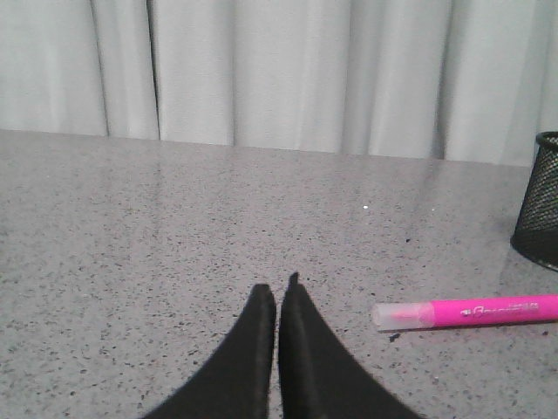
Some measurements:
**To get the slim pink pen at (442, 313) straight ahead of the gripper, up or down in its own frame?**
down

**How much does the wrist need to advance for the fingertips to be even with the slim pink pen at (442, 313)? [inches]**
4.9

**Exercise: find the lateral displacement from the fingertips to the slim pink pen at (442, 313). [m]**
right 0.102

